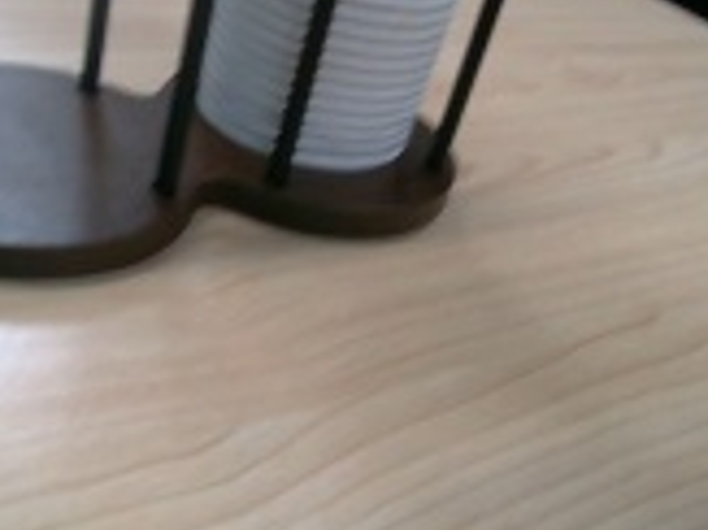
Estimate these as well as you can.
What's the range from the camera to pixel (x=284, y=119)? Measure in millimetres. Digits only.
Answer: 280
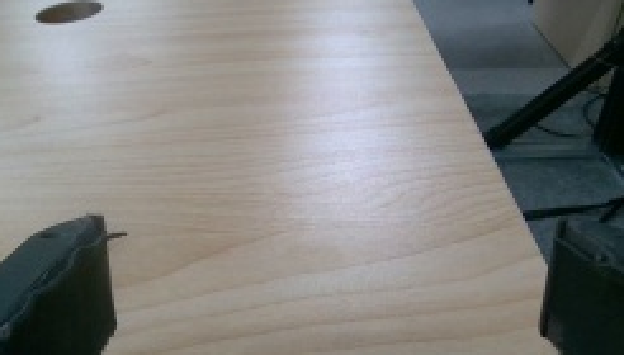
What's the range from the camera to pixel (x=239, y=90)? Measure in millimetres. Digits only.
Answer: 296
